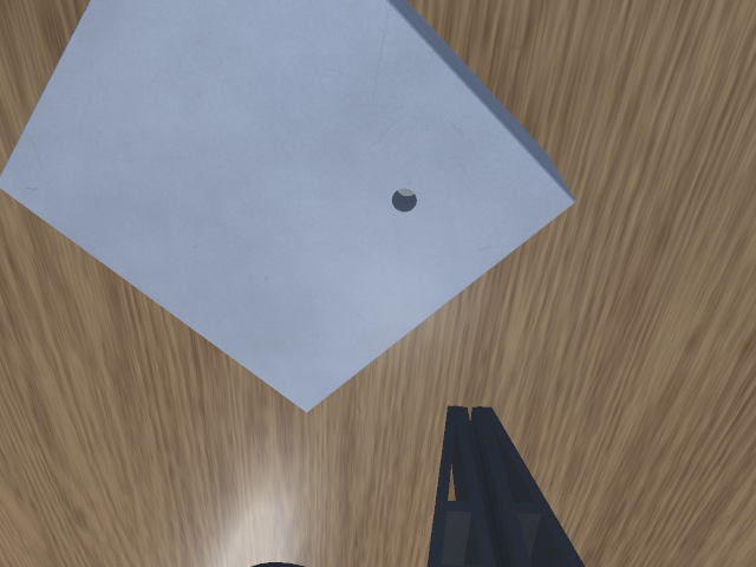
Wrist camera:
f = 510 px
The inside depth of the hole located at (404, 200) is 1.4 cm.
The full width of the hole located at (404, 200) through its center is 0.8 cm.
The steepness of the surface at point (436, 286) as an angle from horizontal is 0 deg.
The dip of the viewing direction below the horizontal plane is 59 deg.
